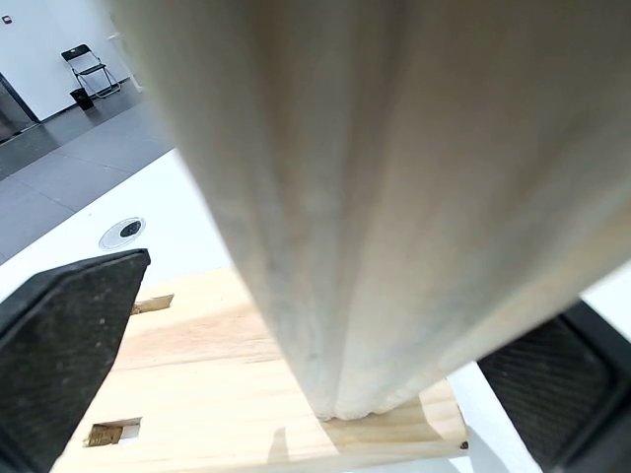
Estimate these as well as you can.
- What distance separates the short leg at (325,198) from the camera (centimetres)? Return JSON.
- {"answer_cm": 6}
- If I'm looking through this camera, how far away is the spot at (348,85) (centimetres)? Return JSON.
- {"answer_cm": 6}
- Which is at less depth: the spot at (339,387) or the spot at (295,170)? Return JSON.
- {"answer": "spot at (295,170)"}
